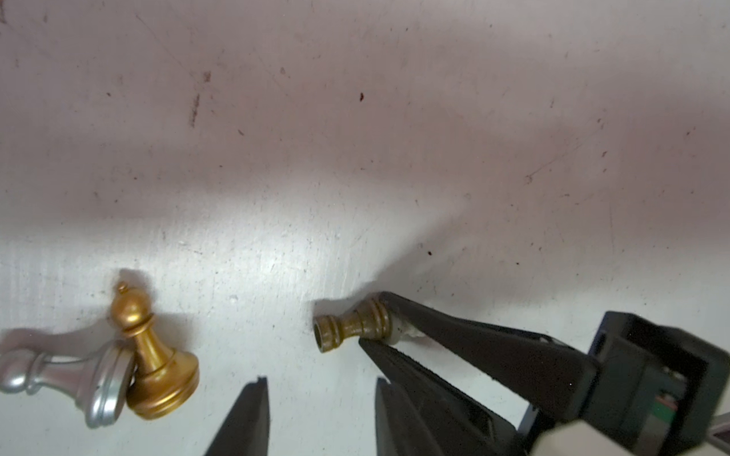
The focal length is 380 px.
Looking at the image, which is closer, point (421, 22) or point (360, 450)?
point (421, 22)

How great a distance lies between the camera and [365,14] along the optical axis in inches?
5.30

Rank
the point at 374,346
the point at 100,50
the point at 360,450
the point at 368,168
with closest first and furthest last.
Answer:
the point at 100,50 < the point at 368,168 < the point at 374,346 < the point at 360,450

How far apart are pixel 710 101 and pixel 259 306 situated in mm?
292

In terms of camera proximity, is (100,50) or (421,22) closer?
(100,50)

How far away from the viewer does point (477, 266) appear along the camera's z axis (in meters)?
0.207

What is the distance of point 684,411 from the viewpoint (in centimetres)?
13.5

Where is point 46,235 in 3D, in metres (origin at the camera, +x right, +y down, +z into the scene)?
(-0.100, 0.003, 0.110)

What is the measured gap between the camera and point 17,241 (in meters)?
0.106

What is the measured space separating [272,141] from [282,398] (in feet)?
0.356

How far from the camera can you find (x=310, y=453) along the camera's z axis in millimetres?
195

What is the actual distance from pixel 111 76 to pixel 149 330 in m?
0.079

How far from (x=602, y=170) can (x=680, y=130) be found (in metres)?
0.067

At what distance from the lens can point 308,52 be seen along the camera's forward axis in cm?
13.0

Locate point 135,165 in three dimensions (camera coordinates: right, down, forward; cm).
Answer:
(-7.5, -1.9, 11.5)

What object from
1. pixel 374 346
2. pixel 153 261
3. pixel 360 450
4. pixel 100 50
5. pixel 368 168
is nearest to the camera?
pixel 100 50

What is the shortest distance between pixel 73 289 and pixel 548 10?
0.711 feet

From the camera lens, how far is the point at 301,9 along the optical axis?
0.405 feet

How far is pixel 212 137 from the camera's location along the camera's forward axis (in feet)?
0.406

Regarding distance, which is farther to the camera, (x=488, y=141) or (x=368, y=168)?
(x=488, y=141)

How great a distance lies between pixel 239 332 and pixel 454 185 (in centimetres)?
11.2

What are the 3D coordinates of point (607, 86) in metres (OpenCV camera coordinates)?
(0.123, -0.069, 0.209)

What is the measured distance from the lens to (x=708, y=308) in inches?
13.82
